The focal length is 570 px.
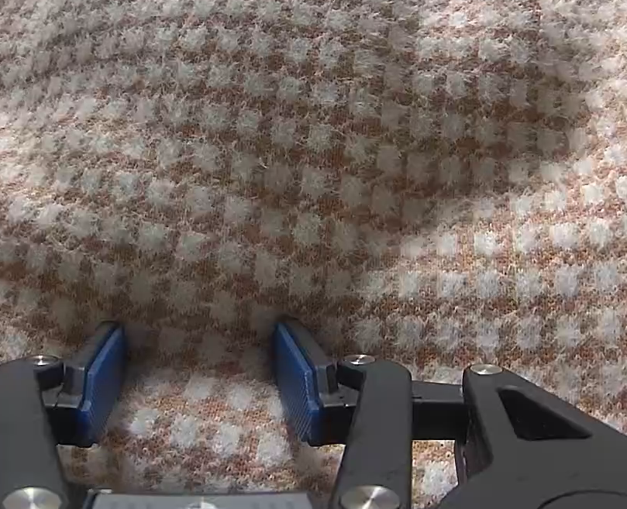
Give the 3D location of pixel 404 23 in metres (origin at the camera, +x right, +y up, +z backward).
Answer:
(0.033, 0.077, -0.185)

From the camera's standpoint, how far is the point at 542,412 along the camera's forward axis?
81mm

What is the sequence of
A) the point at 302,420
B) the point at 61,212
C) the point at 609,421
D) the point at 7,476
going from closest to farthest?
the point at 7,476
the point at 302,420
the point at 609,421
the point at 61,212

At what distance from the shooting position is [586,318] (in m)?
0.143

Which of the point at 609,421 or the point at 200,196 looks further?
the point at 200,196

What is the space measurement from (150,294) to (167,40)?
3.40 inches

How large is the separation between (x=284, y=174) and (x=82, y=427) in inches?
3.82

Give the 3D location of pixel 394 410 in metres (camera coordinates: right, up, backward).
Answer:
(0.013, -0.023, -0.085)

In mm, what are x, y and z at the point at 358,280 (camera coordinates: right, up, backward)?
(13, -8, -165)

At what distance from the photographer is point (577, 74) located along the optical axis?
179mm

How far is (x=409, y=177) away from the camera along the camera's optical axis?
0.565 feet

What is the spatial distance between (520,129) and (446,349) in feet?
0.240

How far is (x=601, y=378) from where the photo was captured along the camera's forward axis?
136 mm

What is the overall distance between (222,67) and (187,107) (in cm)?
1.8

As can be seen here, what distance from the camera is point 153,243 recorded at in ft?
0.516

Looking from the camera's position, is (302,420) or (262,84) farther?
(262,84)

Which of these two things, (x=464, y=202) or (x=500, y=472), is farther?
(x=464, y=202)

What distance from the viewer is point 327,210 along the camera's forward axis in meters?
0.167

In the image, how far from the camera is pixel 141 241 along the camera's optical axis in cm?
15.7

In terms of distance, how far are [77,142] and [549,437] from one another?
15.6cm

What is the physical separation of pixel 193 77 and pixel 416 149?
73mm

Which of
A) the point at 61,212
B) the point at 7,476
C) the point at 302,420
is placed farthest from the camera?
the point at 61,212

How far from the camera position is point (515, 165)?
17.2cm
